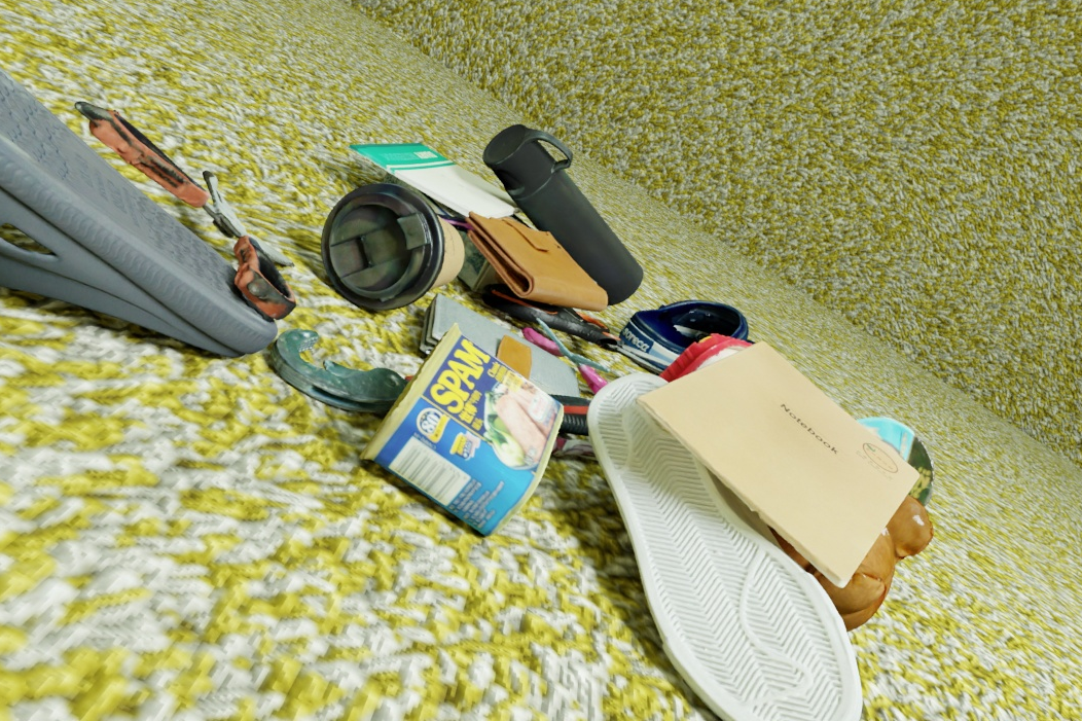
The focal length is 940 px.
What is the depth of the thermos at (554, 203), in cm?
106.7
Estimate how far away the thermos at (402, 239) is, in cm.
73.4
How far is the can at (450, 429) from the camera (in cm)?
52.3
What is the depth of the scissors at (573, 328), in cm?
88.6
